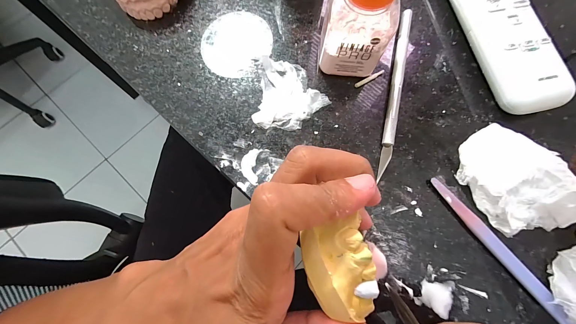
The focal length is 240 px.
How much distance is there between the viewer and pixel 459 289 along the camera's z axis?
15.0 centimetres

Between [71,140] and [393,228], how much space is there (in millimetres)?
1644

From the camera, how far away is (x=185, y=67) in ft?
0.60

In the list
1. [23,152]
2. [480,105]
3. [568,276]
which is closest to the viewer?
[568,276]

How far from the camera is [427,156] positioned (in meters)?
0.17

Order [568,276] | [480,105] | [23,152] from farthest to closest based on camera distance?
[23,152] → [480,105] → [568,276]

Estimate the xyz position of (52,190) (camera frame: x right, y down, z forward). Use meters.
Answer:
(-0.332, 0.039, 0.341)

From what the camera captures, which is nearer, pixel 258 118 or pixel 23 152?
pixel 258 118

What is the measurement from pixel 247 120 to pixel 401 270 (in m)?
0.14

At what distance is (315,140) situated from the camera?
172mm

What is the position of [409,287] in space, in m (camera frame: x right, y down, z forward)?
(0.075, 0.078, 0.150)

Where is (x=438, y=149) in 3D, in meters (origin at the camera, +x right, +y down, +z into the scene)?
(0.107, -0.009, 0.172)

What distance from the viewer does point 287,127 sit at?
0.17 metres

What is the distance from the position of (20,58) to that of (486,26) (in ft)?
4.86

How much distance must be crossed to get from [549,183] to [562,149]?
2.31 inches

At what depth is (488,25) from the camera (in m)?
0.17

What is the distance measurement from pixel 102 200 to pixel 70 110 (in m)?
0.43

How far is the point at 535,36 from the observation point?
0.560 ft

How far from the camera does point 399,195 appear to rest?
164 millimetres

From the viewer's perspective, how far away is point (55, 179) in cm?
128.4

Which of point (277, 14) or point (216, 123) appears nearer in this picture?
point (216, 123)

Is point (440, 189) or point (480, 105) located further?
point (480, 105)

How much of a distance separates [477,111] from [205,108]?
0.20 meters
